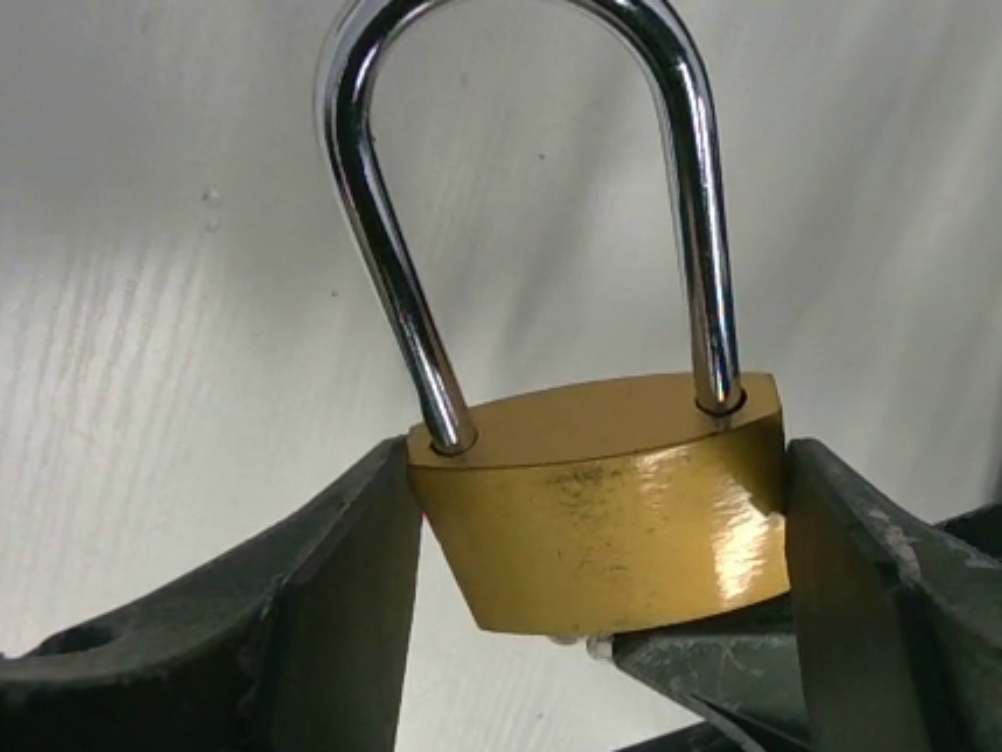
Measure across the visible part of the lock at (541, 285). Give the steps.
Real size ≈ 4.5 cm
Endpoints: (391, 319), (726, 245)
Size in the image = sqrt((726 - 391)^2 + (319 - 245)^2) = 343 px
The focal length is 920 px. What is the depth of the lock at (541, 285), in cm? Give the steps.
Depth = focal length * real size / size in the image = 920 * 4.5 / 343 = 12.1 cm
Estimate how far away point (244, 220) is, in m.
0.177
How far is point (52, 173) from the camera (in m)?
0.153
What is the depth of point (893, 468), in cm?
41.0
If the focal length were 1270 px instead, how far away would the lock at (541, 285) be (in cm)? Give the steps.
Depth = focal length * real size / size in the image = 1270 * 4.5 / 343 = 16.7 cm
